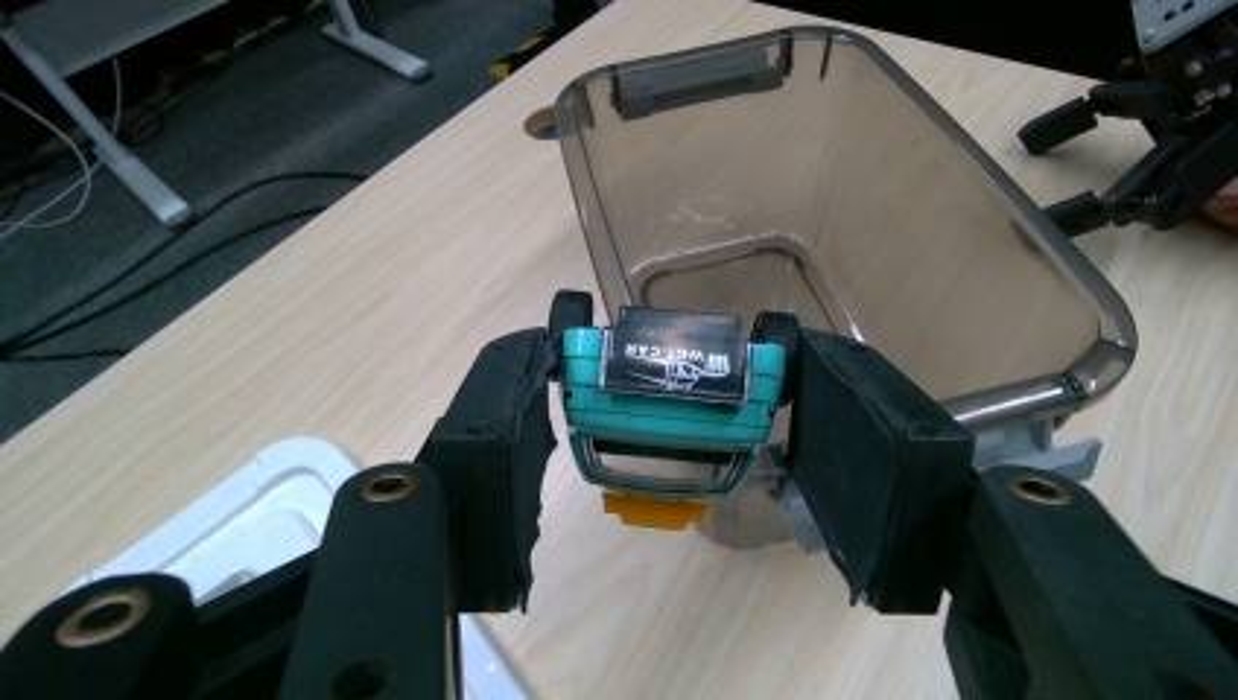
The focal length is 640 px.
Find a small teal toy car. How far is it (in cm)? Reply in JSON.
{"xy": [664, 395], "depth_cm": 10.0}
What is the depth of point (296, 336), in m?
0.415
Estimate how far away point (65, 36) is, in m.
1.425
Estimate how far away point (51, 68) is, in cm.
142.7
